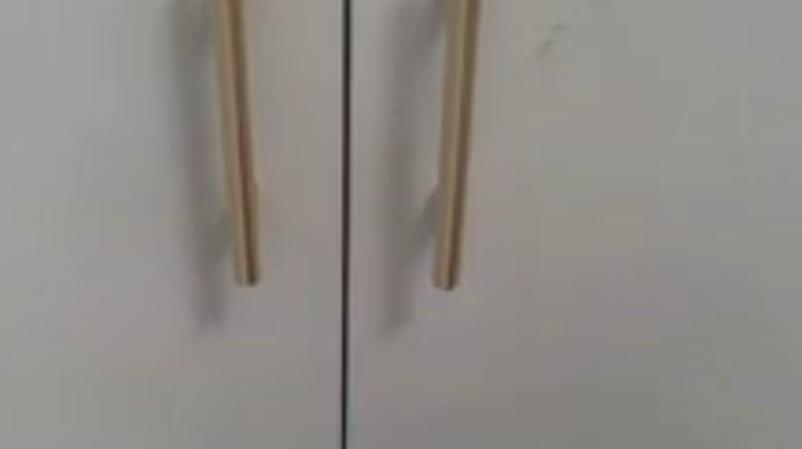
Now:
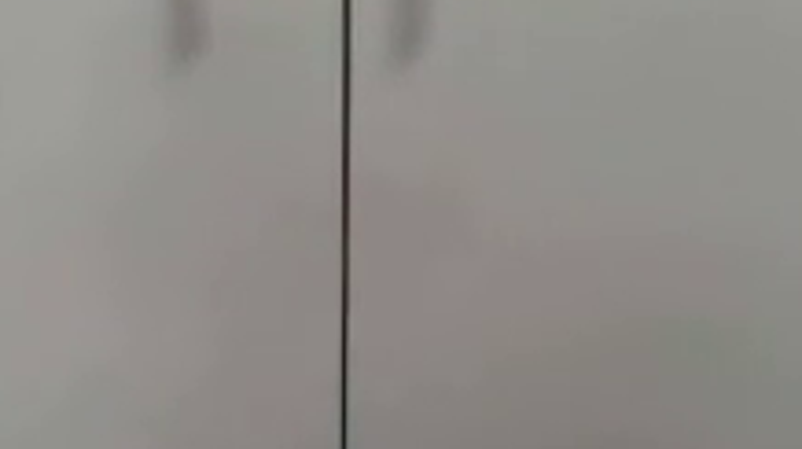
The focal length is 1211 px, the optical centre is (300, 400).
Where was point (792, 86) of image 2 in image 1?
[722, 351]
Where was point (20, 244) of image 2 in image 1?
out of view
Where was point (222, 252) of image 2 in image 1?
out of view
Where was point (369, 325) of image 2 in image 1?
out of view
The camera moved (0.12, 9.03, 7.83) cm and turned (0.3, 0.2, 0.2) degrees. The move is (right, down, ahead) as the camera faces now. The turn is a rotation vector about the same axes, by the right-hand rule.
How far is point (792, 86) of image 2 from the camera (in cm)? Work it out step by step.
Same point in image 1: (722, 351)
Lens distortion: small
Without the rotation = (722, 351) rotated by (-0.3, -0.2, -0.2) degrees = (717, 356)
Shift in y = 356 − 86 = 270 px
Pixels from centre = 356 − 400 = -44 px
Depth = (focal length × move down − pixels from centre × move ahead) / shift = (1211 × 9.03 − (-44) × 7.83) / 270 = (10935.33 − (-344.52)) / 270 = 11279.85 / 270 = 41.8 cm
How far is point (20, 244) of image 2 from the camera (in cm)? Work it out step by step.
Same point in image 1: out of view, so can't triangulate
Depth by eye ≈ 46.5 cm
